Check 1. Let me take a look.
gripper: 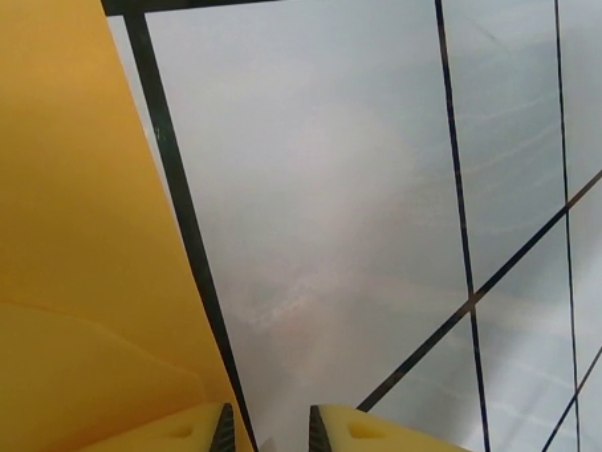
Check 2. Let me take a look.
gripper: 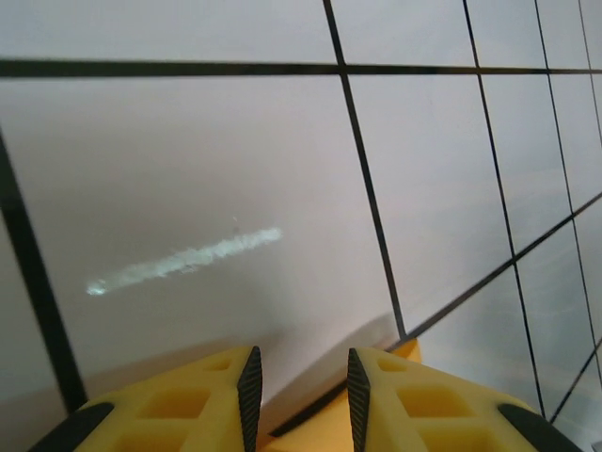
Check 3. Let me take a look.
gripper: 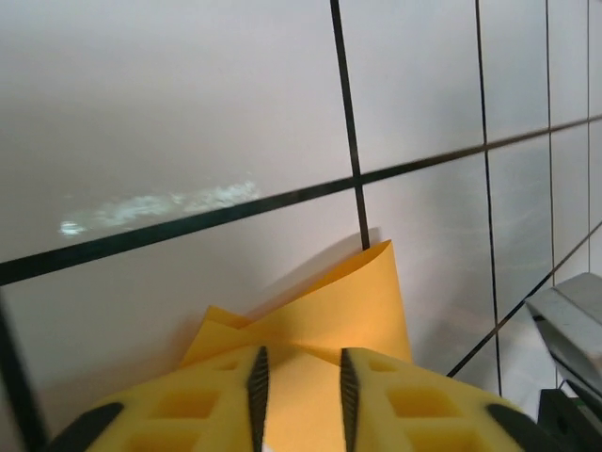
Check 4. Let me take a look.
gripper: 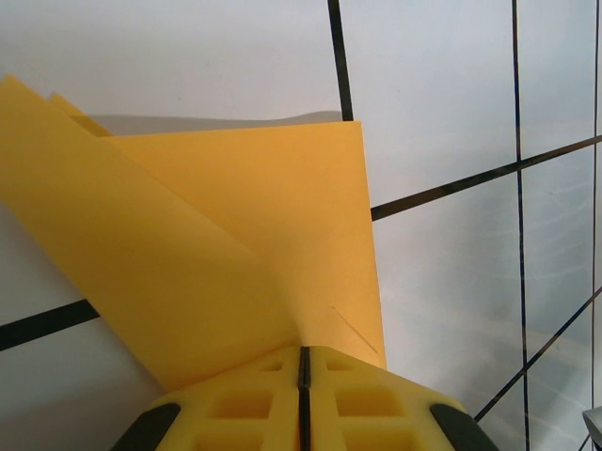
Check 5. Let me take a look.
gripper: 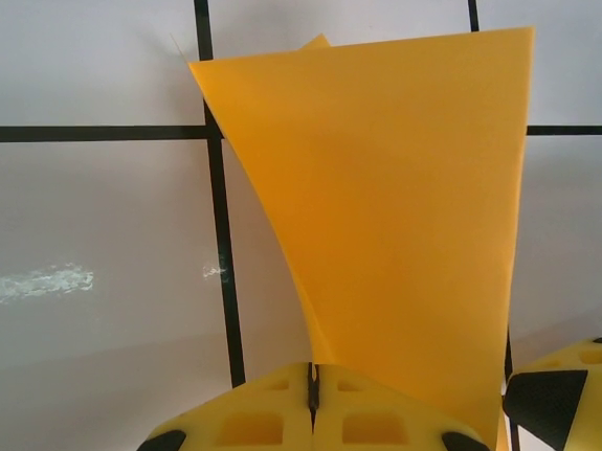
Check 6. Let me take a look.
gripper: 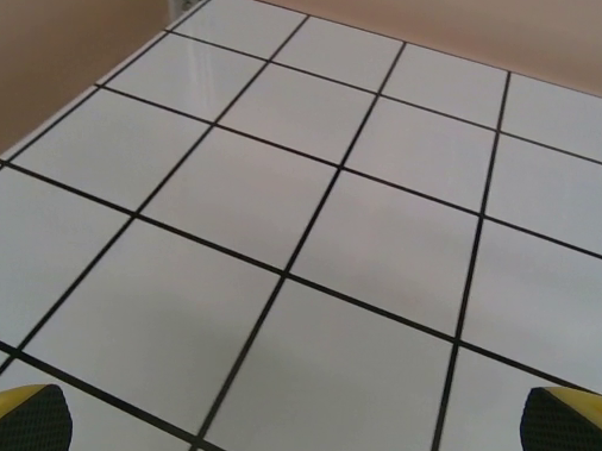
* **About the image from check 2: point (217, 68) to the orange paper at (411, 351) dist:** 110 mm
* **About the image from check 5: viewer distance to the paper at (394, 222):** 106 mm
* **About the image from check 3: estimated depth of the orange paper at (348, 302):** 116 mm
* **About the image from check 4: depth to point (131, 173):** 65 mm
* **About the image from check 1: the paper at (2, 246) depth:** 67 mm
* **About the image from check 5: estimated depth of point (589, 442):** 120 mm
